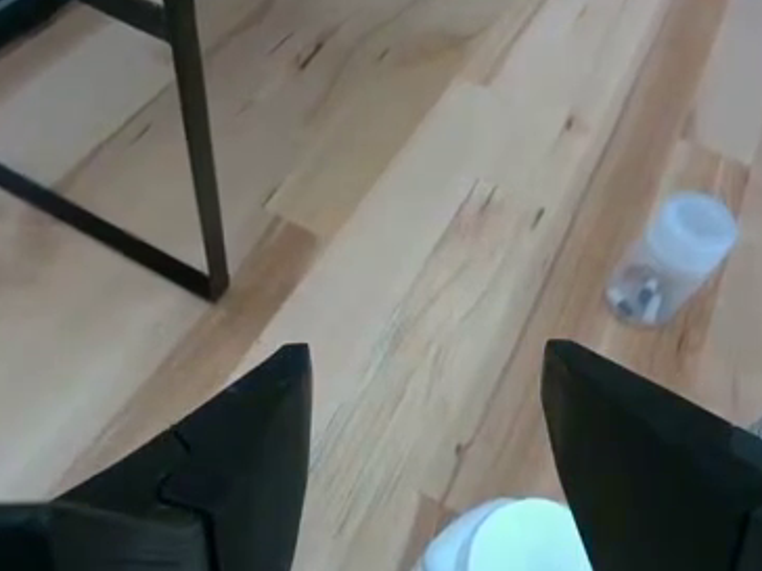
- I need the width of the bottle @ (x=689, y=235). In cm, please. Just the number.
= 3.1
- Let me know the depth of the bottle @ (x=689, y=235). In cm, please. Just the number.
= 27.5
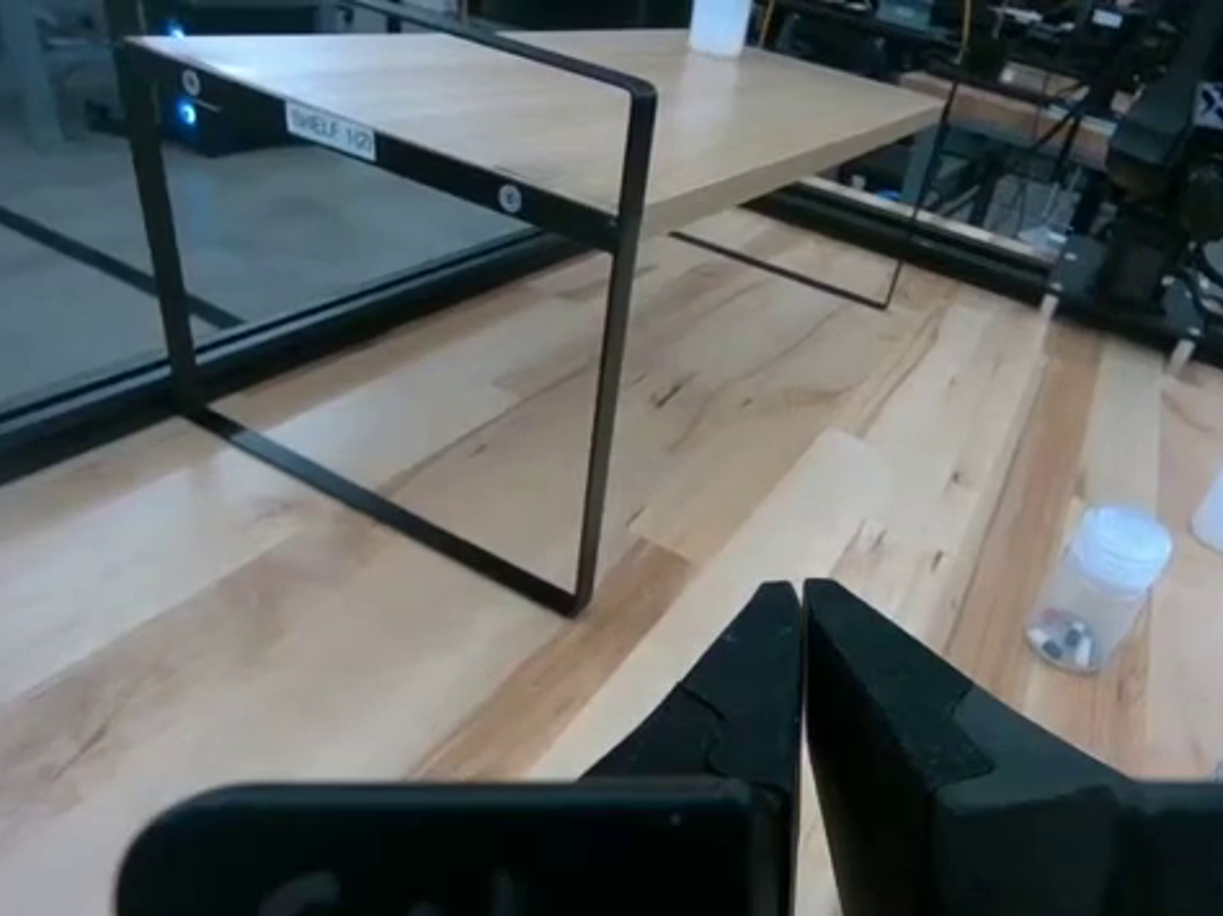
- I need the width of the white cap @ (x=1121, y=543). In cm, please. Just the number.
= 3.1
- Let me know the depth of the white cap @ (x=1121, y=543). In cm, please. Just the number.
= 30.6
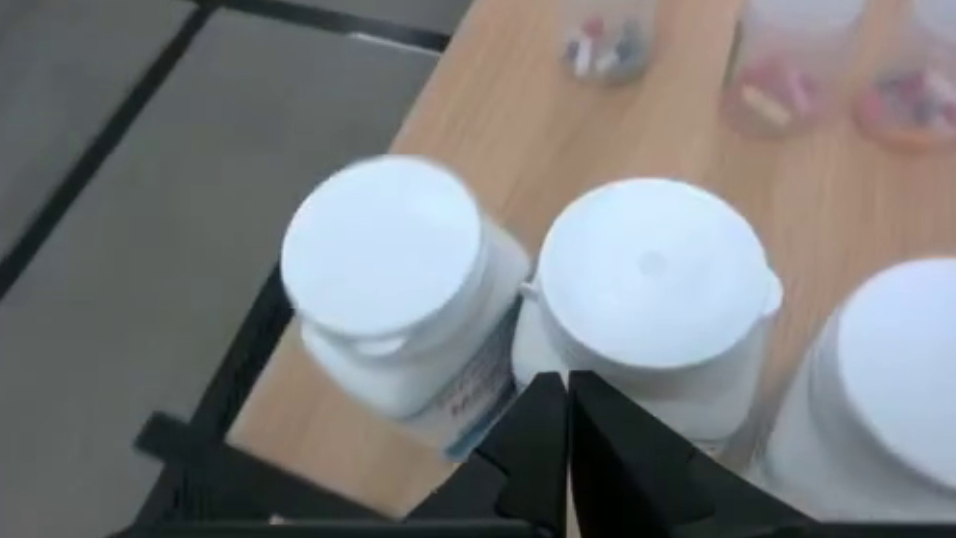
- Let me know the depth of the white cap @ (x=660, y=286). In cm, please. Just the number.
= 10.2
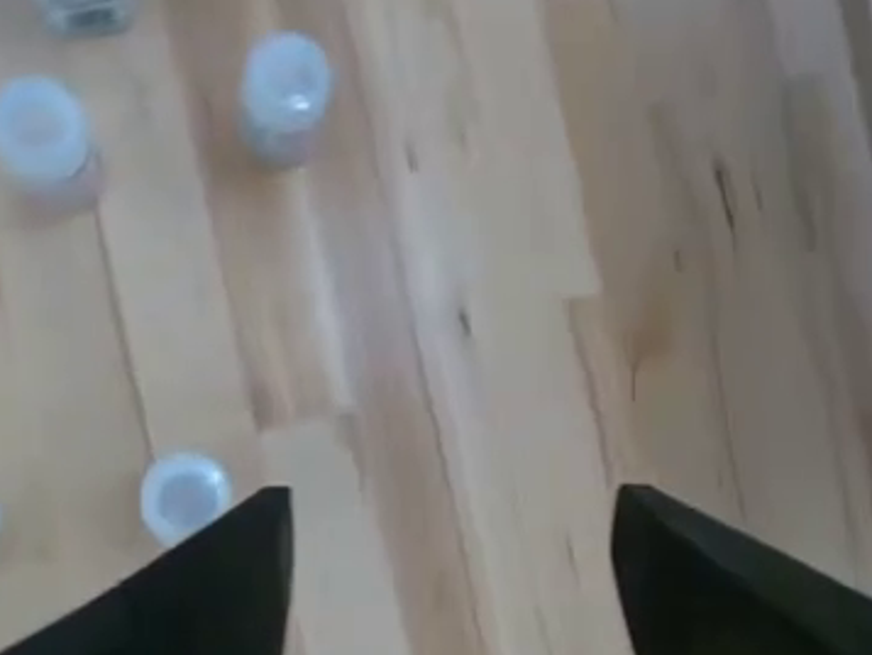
- Let me know the depth of the small translucent bottle @ (x=289, y=76). In cm, please. Just the number.
= 29.0
